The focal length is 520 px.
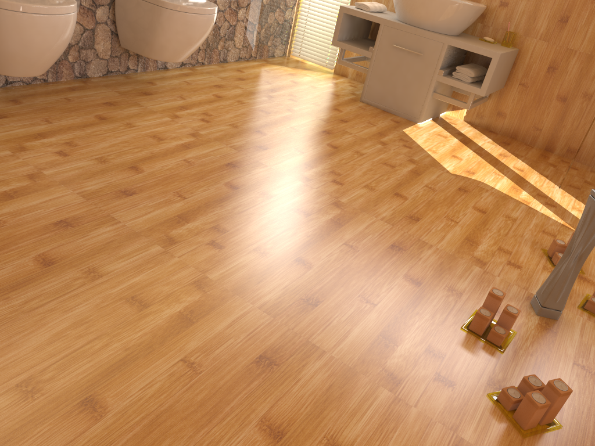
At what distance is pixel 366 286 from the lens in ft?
5.61

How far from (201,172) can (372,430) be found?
52.8 inches

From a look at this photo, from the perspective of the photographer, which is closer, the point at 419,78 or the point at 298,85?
the point at 419,78

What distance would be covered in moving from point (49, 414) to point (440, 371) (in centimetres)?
98

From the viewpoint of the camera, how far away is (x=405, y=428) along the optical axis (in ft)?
4.05

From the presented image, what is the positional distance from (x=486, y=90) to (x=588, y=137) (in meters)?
0.70

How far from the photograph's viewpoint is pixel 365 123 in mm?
3254

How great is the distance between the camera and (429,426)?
1.25 meters

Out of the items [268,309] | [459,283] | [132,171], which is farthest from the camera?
[132,171]

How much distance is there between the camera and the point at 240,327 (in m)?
1.42

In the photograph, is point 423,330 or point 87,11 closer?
point 423,330

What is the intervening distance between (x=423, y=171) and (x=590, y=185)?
100cm

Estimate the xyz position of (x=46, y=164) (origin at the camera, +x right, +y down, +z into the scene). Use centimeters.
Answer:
(-96, -23, 198)

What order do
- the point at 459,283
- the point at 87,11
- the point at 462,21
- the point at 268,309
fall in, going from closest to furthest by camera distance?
the point at 268,309 < the point at 459,283 < the point at 87,11 < the point at 462,21

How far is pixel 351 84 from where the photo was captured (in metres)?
4.05

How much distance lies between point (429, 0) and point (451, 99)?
623 mm

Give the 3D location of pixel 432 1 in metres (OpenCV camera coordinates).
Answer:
(0.83, -1.36, 3.17)

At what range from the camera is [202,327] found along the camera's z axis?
139cm

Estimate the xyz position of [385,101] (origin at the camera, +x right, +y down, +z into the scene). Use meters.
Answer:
(0.61, -0.84, 3.57)

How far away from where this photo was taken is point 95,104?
2610 millimetres

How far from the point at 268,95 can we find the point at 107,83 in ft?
3.22

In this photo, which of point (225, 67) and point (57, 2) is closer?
point (57, 2)

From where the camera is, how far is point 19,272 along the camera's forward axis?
4.69 feet
